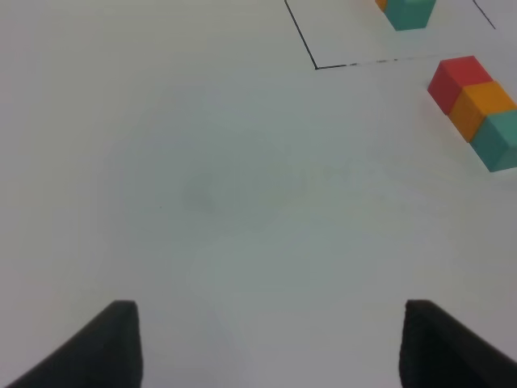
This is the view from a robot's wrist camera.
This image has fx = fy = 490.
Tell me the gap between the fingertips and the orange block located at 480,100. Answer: Estimated at 40.4 cm.
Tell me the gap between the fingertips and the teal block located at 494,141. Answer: Estimated at 38.5 cm.
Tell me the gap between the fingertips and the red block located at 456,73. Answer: Estimated at 42.7 cm.
